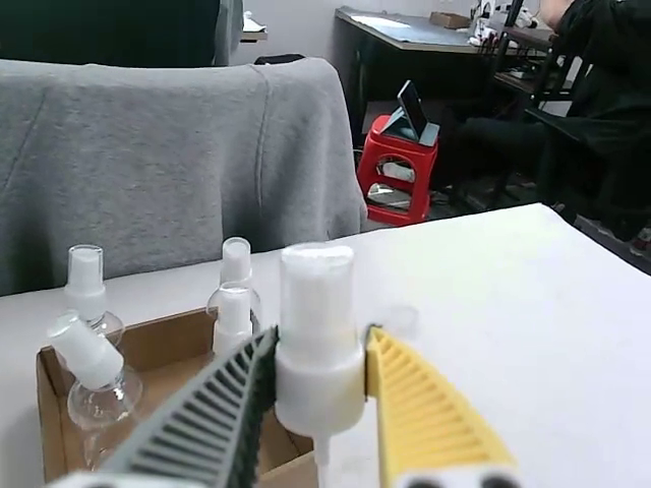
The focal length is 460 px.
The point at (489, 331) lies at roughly 45.5 centimeters from the camera.
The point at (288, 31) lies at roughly 217.5 centimeters from the camera.
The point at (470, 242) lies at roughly 57.0 centimeters from the camera.
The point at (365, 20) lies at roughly 209.8 centimeters from the camera.
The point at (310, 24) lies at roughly 220.5 centimeters from the camera.
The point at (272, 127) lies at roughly 49.1 centimeters from the camera.
